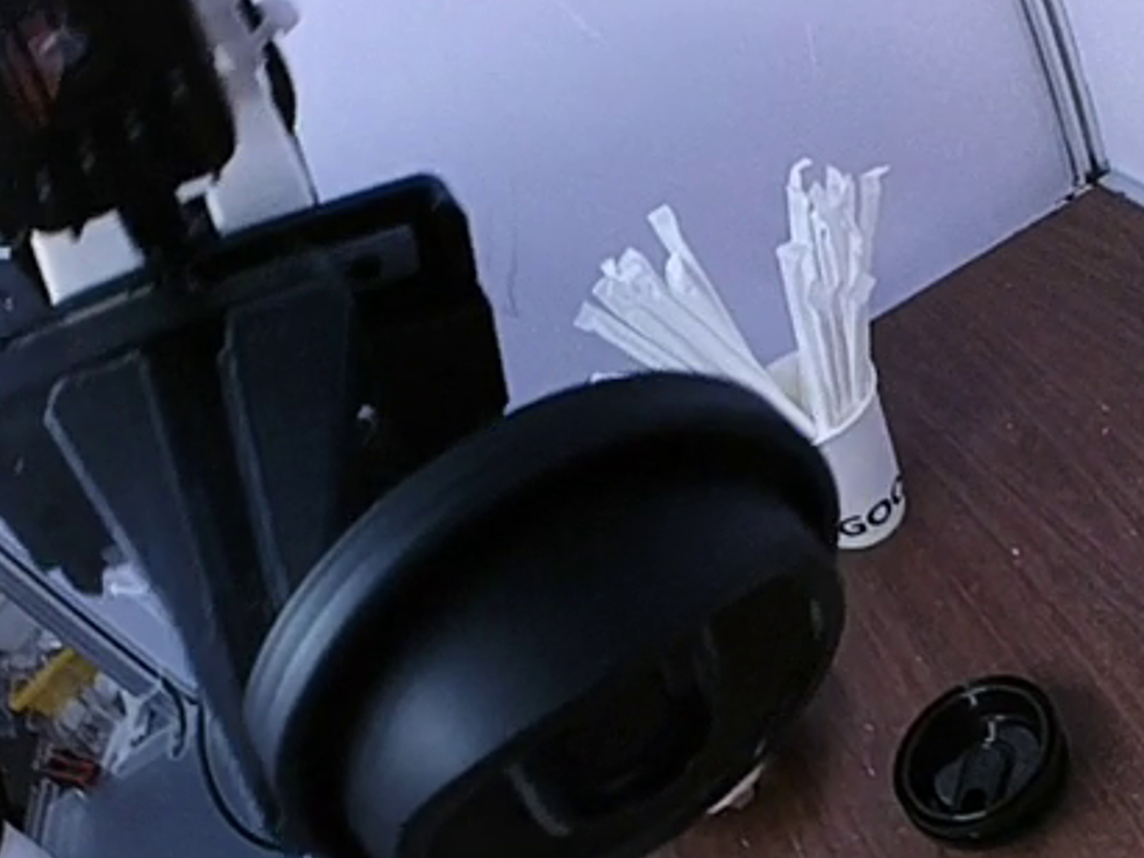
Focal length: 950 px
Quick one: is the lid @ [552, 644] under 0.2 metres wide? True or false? True
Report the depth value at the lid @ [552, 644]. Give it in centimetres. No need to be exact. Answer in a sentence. The lid @ [552, 644] lies at roughly 9 centimetres from the camera.
